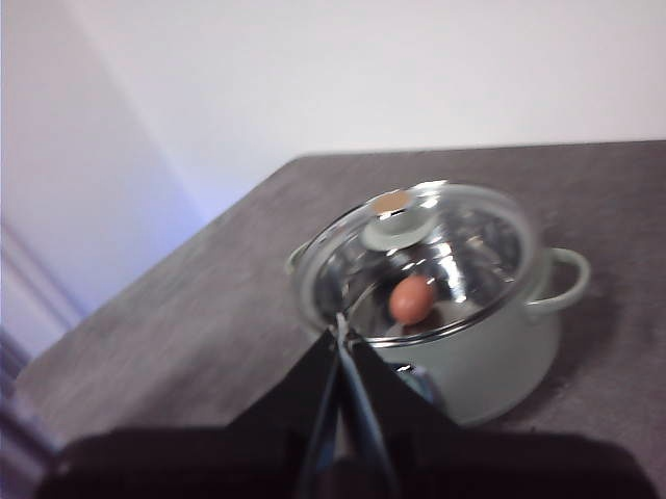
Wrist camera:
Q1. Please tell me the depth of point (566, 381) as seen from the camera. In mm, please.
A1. It's roughly 438 mm from the lens.

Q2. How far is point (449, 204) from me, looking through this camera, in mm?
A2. The depth is 501 mm.

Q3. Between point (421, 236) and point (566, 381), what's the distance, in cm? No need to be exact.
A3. Around 19 cm, point to point.

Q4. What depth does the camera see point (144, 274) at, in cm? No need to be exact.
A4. 92 cm or so.

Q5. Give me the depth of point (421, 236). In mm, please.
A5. I'd say 415 mm.

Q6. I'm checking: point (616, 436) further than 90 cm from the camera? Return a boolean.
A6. False

